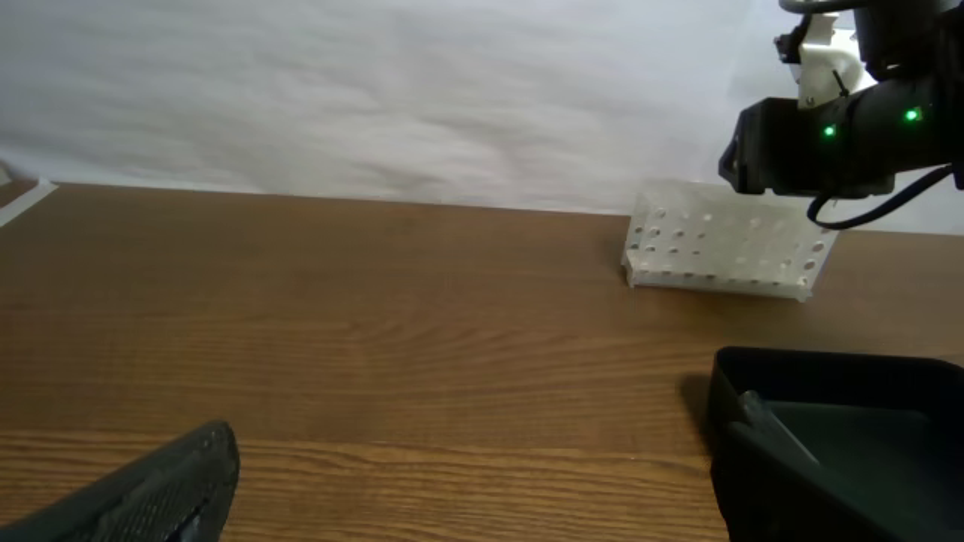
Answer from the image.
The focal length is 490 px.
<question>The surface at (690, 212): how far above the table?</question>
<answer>Around 0.082 metres.</answer>
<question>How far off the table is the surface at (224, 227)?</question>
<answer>Around 0.000 metres.</answer>
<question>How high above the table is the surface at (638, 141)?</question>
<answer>Around 0.096 metres.</answer>
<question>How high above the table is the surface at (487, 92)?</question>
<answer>Around 0.141 metres.</answer>
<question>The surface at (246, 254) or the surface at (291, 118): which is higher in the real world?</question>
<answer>The surface at (291, 118).</answer>
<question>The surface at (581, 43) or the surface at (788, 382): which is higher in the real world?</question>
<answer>The surface at (581, 43).</answer>
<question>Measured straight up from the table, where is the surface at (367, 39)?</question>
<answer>Around 0.188 metres.</answer>
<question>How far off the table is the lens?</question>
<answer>Around 0.253 metres.</answer>
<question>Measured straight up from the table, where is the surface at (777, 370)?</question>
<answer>Around 0.032 metres.</answer>
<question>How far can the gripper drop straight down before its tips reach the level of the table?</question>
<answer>Around 0.173 metres.</answer>
